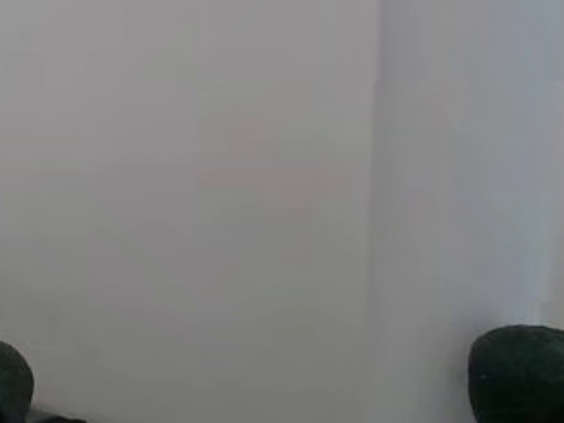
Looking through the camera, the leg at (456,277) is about 10.5 cm away.
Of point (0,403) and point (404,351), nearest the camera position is point (0,403).
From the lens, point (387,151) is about 11.1 cm away.
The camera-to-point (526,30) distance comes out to 10.2 cm.
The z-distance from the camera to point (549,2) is 10.3 cm.
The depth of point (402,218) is 10.7 cm.
